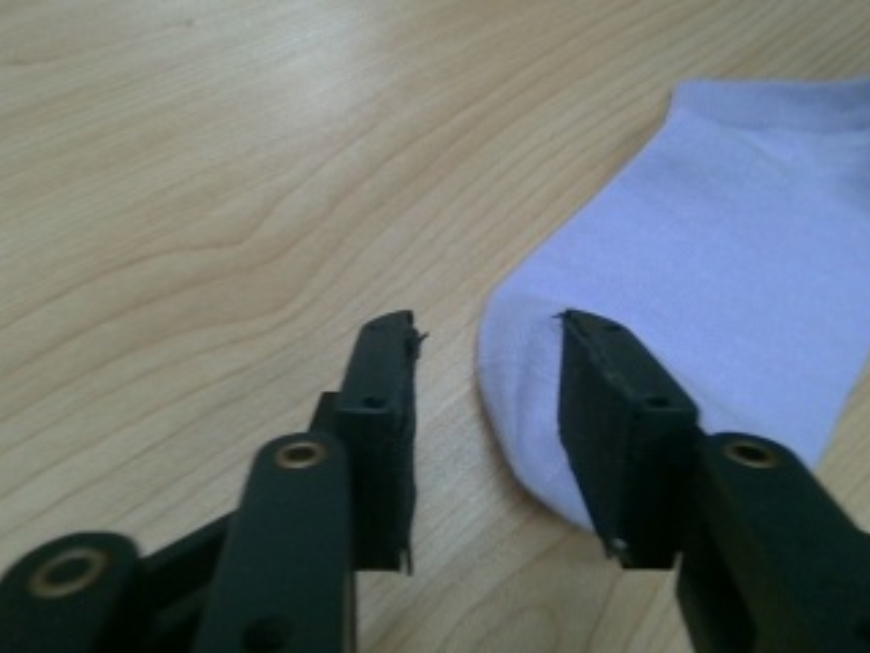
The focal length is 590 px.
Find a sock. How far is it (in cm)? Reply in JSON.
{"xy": [751, 246], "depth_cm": 16.6}
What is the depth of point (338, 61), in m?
0.200
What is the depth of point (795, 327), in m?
0.152
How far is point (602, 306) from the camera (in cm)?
15.3
